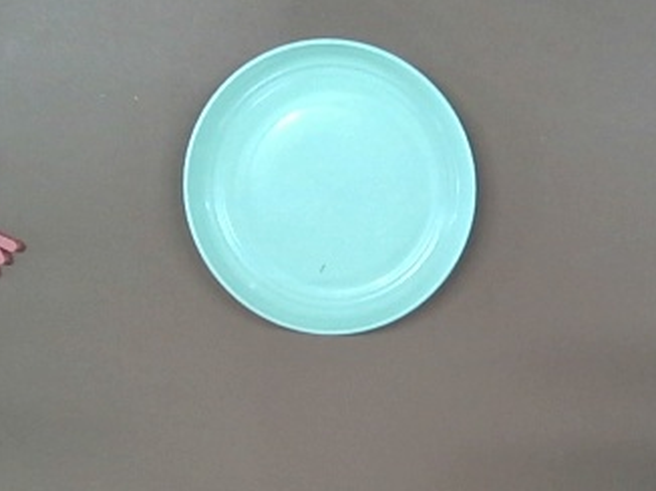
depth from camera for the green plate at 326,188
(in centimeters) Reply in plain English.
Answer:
Maybe 56.0 cm.
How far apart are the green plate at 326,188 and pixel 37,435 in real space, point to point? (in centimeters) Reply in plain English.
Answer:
Looks like 29.6 cm.
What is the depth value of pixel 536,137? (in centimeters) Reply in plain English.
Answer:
54.7 cm.
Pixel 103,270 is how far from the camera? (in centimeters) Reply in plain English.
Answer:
Roughly 58.6 cm from the viewpoint.
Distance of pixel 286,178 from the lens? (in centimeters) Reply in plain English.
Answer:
Approximately 56.1 cm.
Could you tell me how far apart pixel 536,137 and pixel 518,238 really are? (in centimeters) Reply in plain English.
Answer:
roughly 7.1 cm
